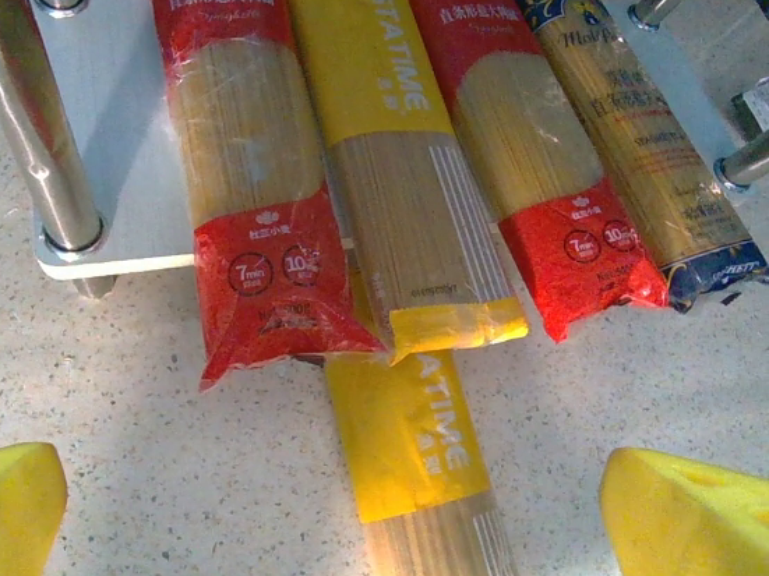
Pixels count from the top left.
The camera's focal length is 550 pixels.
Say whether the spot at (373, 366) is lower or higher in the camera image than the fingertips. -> higher
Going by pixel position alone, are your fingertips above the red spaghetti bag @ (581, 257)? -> no
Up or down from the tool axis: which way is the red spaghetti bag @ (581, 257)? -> down
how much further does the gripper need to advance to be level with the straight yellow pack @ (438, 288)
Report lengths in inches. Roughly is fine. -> 7 in
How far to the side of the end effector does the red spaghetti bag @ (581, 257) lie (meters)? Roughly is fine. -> right 0.14 m
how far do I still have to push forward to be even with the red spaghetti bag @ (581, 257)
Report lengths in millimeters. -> 215 mm
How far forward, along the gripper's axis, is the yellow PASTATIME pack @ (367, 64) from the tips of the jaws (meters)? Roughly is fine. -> 0.28 m
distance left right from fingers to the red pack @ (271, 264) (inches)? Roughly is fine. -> left 1 in
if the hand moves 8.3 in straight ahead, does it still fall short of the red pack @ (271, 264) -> no
